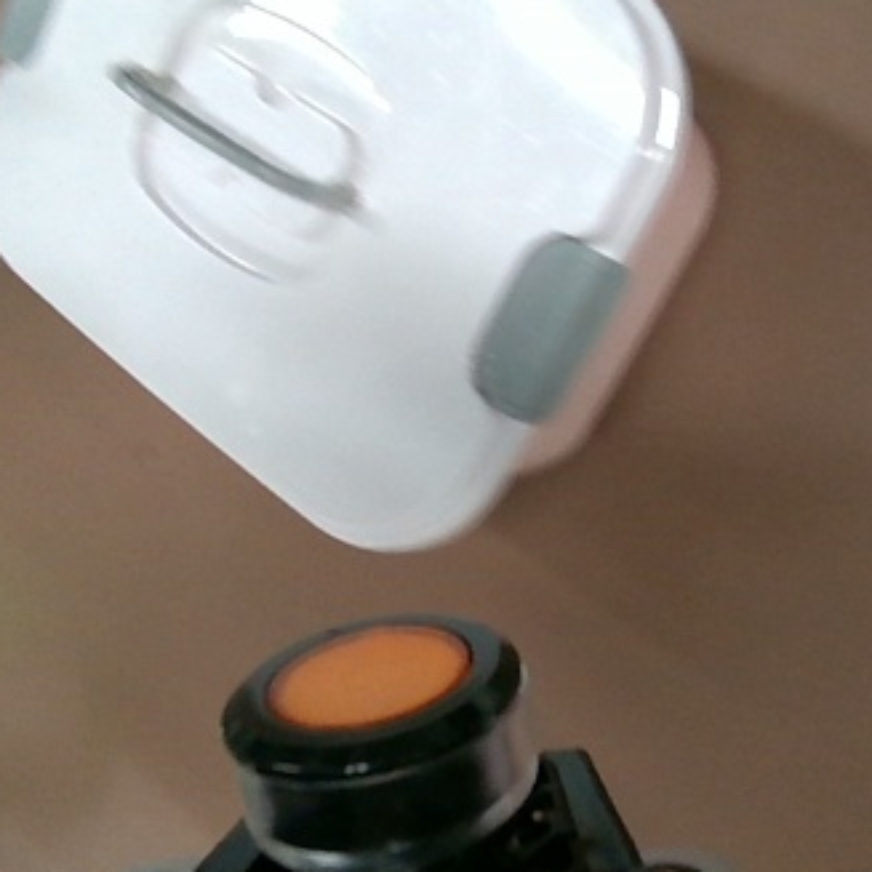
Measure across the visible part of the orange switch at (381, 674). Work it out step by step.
Real size ≈ 2.4 cm
Endpoints: (277, 712), (465, 645)
Apparent size = √((465 - 277)² + (712 - 645)²) = 200 px
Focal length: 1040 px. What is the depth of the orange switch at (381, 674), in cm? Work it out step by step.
Distance = focal length · real size / apparent size = 1040 · 2.4 / 200 = 12.5 cm
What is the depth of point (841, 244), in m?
0.463
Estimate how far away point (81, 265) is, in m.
0.471
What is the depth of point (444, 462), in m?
0.383
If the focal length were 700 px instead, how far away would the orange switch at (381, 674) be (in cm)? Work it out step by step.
Distance = focal length · real size / apparent size = 700 · 2.4 / 200 = 8.4 cm
